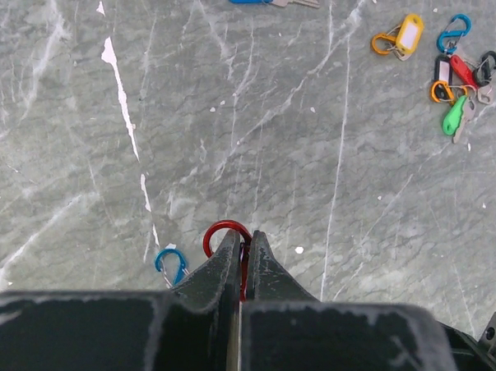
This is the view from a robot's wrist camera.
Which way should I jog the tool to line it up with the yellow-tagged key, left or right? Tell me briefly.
To line up with the yellow-tagged key, the gripper must shift right.
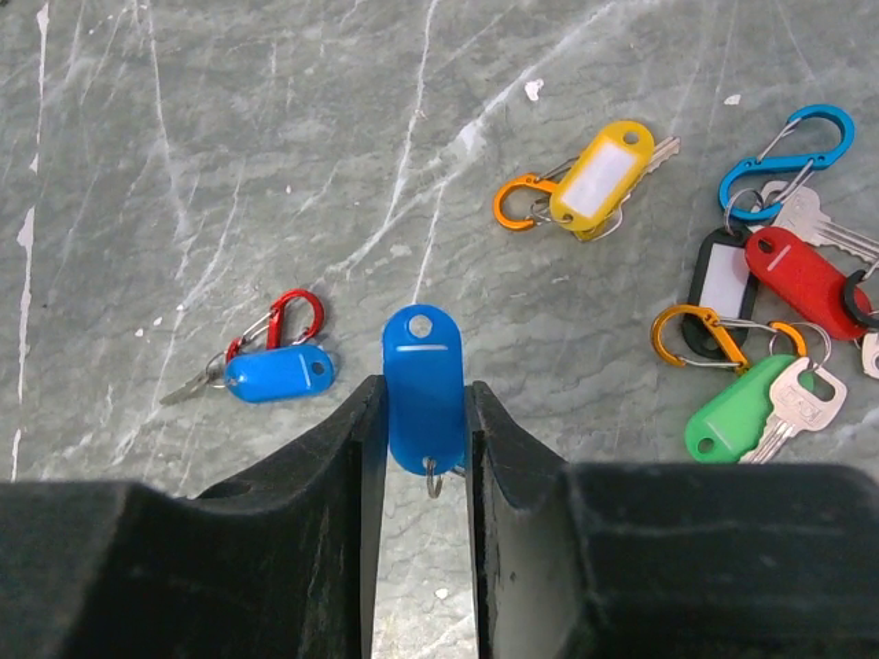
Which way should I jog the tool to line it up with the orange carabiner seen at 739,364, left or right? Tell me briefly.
To line up with the orange carabiner seen at 739,364, the gripper must shift right.
